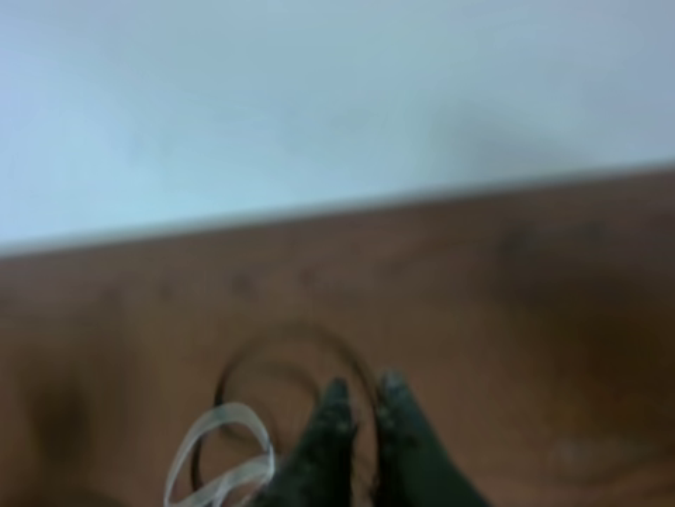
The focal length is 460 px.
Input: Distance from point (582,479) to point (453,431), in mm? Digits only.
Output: 110
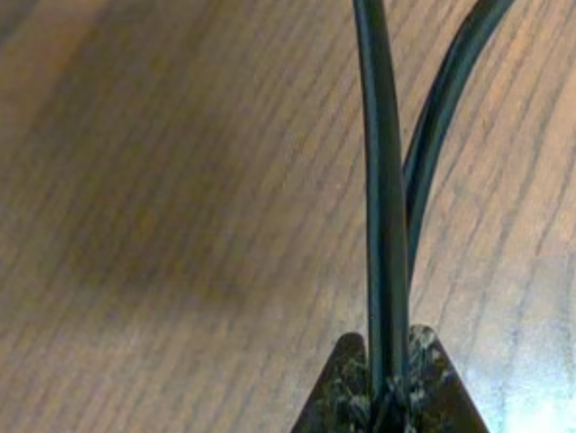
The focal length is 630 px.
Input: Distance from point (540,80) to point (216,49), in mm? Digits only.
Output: 88
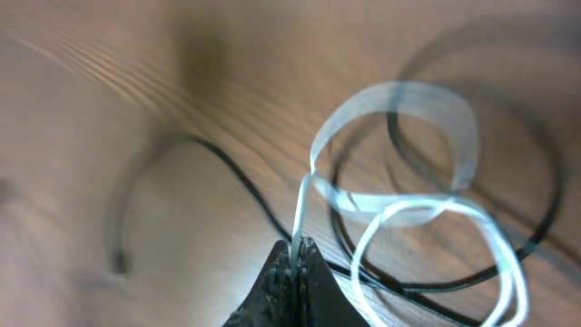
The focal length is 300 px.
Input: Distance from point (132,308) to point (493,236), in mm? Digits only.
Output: 337
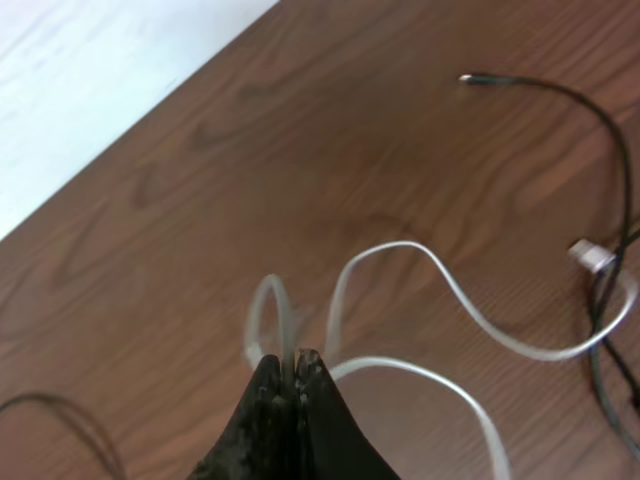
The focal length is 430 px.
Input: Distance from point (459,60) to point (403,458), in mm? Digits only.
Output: 355
